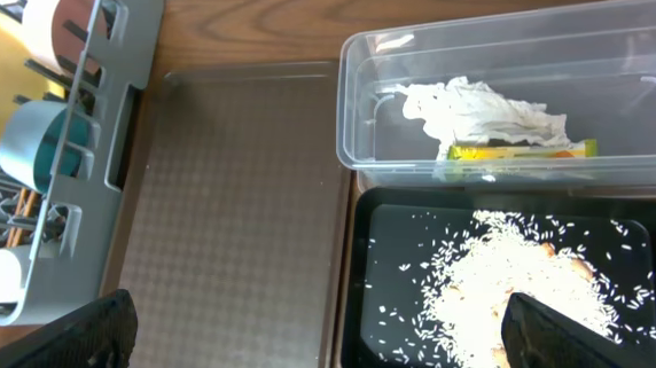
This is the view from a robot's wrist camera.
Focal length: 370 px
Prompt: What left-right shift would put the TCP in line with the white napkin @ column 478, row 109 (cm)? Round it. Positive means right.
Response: +16

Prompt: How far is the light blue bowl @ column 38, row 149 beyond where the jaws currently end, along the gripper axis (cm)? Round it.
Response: 31

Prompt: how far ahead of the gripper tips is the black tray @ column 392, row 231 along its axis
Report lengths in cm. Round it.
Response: 27

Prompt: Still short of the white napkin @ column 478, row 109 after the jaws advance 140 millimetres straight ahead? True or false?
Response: True

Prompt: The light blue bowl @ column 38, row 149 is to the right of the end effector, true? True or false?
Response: False

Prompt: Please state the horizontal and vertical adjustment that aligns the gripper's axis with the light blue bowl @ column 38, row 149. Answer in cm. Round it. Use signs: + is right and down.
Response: [-30, +6]

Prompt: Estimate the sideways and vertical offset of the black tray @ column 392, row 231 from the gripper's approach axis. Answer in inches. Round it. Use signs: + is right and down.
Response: [+3, +5]

